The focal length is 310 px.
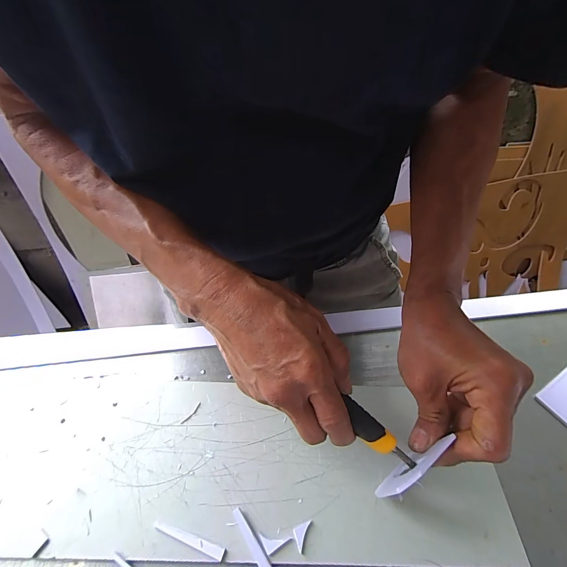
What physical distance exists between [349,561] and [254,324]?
19.2 cm

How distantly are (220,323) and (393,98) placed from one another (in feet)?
0.688

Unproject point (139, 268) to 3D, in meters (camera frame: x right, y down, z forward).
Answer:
(-0.479, -0.051, 1.054)

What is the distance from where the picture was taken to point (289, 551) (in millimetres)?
234

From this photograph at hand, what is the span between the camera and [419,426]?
24.2cm

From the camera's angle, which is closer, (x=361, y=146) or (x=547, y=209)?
(x=361, y=146)

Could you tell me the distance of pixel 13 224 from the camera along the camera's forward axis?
97.3 centimetres

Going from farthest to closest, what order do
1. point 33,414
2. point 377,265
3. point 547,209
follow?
point 547,209 → point 377,265 → point 33,414

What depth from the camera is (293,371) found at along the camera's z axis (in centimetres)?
20.6

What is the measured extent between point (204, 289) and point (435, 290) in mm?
181

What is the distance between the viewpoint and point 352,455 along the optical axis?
276 millimetres

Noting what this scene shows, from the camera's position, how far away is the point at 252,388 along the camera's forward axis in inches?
8.91

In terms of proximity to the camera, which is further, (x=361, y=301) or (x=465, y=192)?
(x=361, y=301)

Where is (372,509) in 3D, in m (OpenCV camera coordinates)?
(0.072, 0.182, 0.251)

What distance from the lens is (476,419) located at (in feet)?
0.663

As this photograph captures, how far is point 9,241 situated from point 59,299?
0.346m

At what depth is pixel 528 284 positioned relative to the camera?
1234 millimetres

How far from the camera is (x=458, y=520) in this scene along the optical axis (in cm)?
24.5

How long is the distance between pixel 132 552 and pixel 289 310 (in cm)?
21.7

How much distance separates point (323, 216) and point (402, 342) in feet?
0.426

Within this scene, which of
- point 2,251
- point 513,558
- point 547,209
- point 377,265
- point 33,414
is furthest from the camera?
point 547,209

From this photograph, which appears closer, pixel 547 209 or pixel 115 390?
pixel 115 390

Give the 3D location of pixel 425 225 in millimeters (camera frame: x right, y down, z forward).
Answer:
(126, -51, 275)
